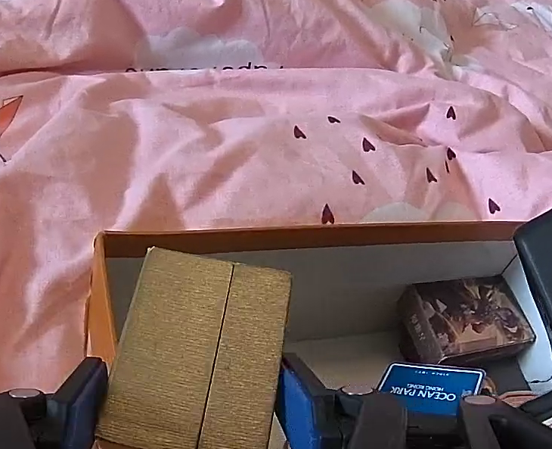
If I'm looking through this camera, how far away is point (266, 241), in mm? 281 millimeters
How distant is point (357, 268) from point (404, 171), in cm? 16.4 centimeters
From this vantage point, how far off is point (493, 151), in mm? 524 millimeters
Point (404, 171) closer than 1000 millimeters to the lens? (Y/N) Y
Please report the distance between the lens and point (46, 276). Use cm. 33.1 centimeters
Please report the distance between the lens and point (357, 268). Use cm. 32.7 centimeters
